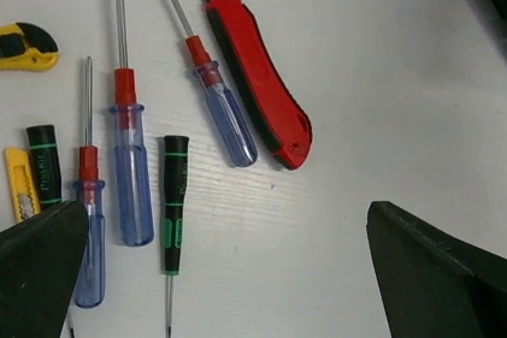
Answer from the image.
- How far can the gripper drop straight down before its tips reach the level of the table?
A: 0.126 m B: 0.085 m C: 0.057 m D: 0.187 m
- D
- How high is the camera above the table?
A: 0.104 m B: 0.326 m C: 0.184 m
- B
